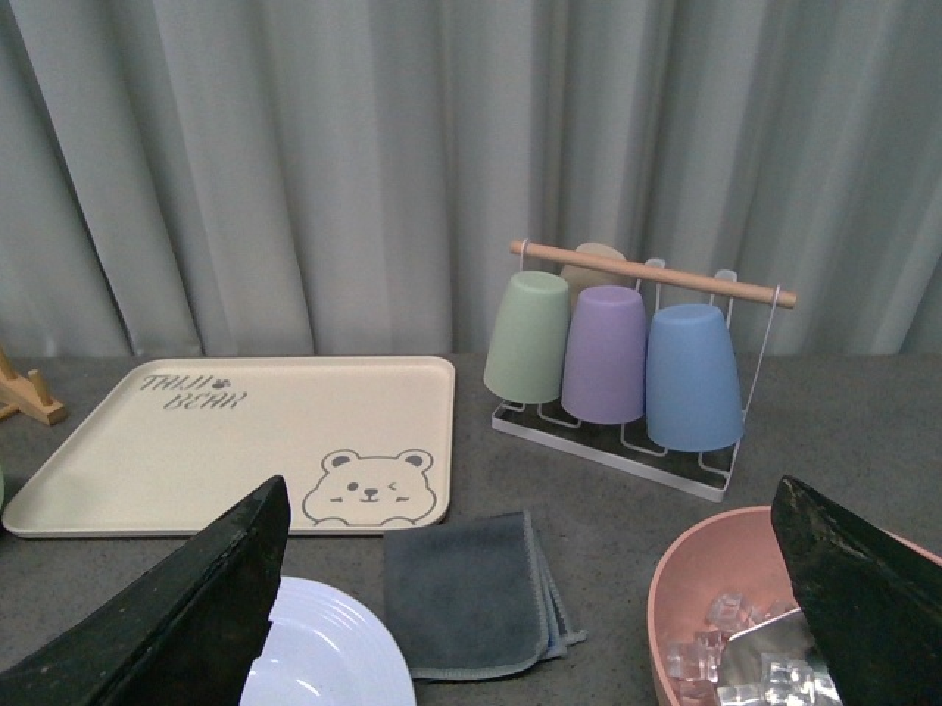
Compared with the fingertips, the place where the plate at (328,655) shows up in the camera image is lower.
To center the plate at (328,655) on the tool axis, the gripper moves 9.9 centimetres left and 27.7 centimetres down.
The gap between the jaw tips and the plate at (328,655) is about 33.0 centimetres.
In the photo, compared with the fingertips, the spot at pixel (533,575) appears lower.
